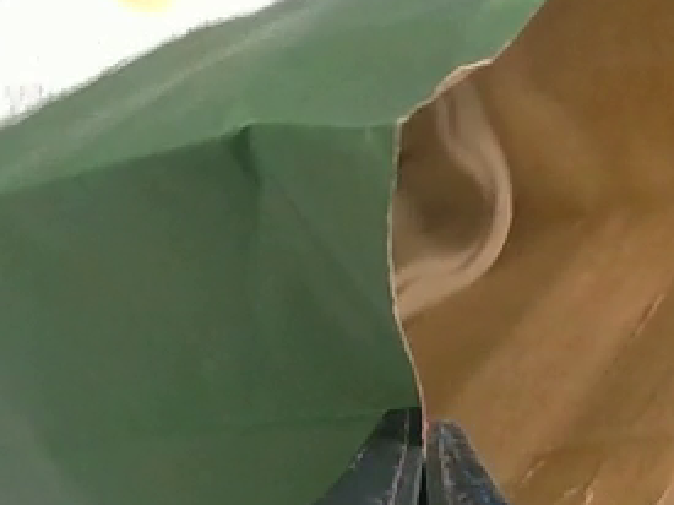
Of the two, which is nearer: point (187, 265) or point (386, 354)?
point (386, 354)

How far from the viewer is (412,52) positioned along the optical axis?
15.0 centimetres

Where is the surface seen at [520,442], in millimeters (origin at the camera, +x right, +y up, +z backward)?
(55, -57, -282)

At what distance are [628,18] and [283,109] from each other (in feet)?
0.61

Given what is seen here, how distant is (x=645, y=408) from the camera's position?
0.886 ft

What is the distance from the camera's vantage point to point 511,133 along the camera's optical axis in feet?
1.12

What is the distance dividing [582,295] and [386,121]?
8.15 inches

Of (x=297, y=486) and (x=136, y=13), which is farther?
(x=136, y=13)

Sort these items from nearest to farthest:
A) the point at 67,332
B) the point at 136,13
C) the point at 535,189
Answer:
the point at 67,332 → the point at 535,189 → the point at 136,13

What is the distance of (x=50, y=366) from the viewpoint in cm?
21.9

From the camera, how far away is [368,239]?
13.9cm

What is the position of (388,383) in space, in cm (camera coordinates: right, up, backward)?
(0.8, -2.0, -14.8)

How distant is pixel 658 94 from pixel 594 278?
64 millimetres

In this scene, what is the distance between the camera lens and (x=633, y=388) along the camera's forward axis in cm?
27.9

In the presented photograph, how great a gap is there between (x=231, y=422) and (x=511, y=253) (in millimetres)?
185

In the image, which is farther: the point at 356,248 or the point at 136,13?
the point at 136,13

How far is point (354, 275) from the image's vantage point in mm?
144

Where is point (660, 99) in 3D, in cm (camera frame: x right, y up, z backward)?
(10.6, 5.0, -31.1)

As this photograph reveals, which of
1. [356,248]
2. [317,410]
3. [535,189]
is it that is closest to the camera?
[356,248]

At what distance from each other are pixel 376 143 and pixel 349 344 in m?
0.04

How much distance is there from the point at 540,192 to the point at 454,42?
21.2 cm

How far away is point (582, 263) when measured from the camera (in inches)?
13.04

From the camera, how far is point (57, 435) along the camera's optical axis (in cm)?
23.3
